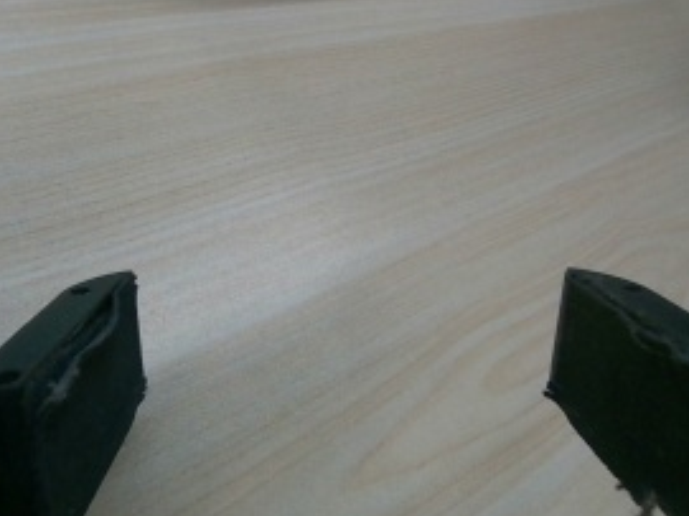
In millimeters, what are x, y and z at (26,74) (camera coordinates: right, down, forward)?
(-84, -48, 139)

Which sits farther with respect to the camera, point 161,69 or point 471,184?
point 471,184

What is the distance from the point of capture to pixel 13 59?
0.14 metres

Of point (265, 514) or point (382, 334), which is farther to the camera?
point (382, 334)

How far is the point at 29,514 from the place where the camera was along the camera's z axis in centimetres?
6.2

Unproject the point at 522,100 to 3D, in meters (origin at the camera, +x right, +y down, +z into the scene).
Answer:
(0.073, -0.065, 0.234)

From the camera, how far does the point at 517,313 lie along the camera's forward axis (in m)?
0.17

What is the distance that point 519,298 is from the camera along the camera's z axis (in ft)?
0.59

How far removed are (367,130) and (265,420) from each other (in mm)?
103

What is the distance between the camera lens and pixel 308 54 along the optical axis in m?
0.19

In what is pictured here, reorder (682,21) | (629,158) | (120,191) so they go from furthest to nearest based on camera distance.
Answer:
(682,21) → (629,158) → (120,191)

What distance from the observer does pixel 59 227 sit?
0.12 m

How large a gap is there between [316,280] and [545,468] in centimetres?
8.0

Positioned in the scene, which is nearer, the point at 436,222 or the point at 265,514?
the point at 265,514

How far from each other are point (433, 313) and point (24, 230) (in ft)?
0.36

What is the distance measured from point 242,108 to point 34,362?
0.389 feet

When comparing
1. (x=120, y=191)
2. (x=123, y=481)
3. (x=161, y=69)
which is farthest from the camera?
(x=161, y=69)

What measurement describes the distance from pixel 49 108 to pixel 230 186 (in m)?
0.05

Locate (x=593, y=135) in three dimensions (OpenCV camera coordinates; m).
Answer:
(0.107, -0.053, 0.245)

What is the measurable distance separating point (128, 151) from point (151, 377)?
0.06 meters

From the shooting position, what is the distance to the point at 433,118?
20.4 centimetres

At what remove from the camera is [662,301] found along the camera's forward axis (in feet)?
0.27

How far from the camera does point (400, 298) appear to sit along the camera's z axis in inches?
6.22
